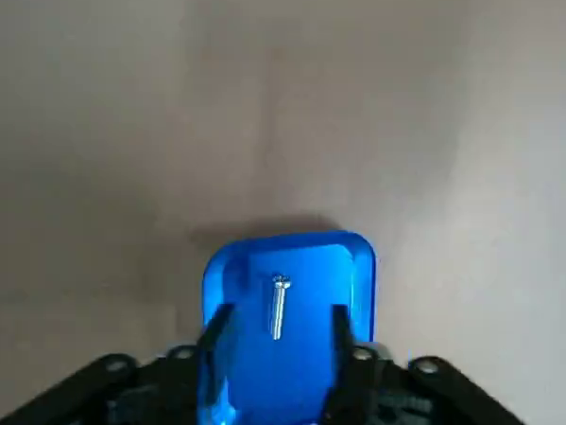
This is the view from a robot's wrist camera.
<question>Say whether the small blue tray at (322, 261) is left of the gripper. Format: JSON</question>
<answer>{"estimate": false}</answer>
